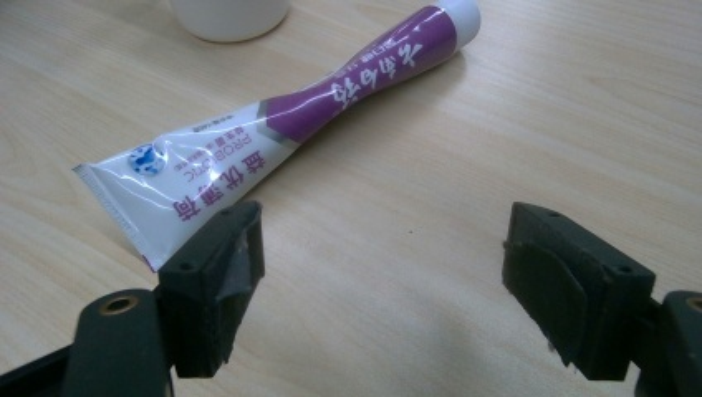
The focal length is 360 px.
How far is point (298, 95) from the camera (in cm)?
14.9
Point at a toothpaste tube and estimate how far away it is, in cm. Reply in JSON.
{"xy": [164, 186], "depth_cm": 13.2}
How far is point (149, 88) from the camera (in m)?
0.197
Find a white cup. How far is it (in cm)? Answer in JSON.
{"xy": [225, 20], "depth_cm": 20.2}
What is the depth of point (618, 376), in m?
0.068
